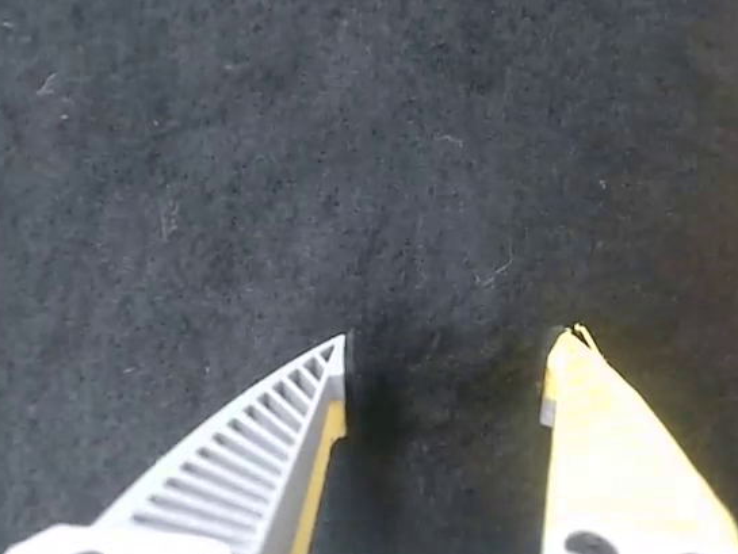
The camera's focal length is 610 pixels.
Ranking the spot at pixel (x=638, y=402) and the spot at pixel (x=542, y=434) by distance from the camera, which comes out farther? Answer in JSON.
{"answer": "spot at pixel (x=542, y=434)"}
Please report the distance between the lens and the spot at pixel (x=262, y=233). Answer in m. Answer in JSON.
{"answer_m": 0.134}
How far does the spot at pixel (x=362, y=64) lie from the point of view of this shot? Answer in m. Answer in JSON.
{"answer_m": 0.134}
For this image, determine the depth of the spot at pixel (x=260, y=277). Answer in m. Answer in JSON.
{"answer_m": 0.134}
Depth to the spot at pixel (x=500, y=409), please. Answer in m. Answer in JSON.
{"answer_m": 0.131}
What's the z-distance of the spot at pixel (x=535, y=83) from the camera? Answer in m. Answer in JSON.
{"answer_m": 0.132}
